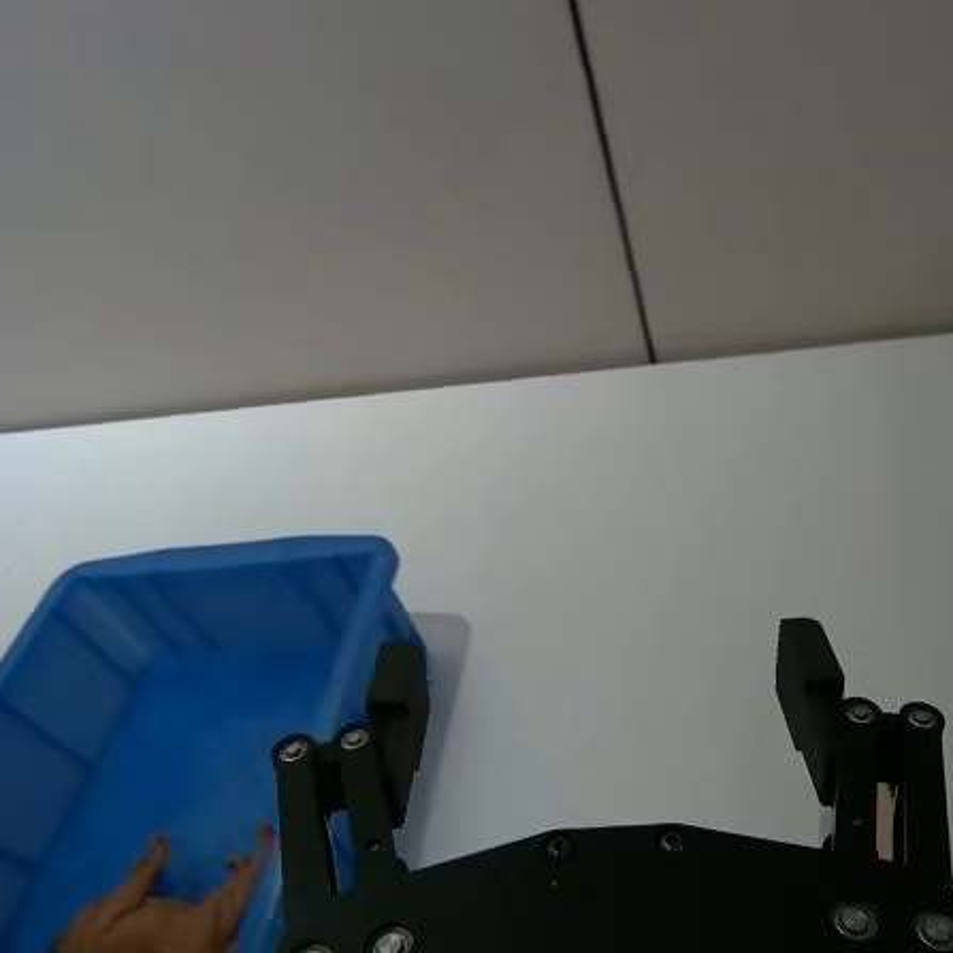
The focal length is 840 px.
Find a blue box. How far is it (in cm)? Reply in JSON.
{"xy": [126, 723], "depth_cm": 41.5}
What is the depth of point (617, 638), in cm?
38.8
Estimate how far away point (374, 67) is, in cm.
43.6
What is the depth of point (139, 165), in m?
0.50
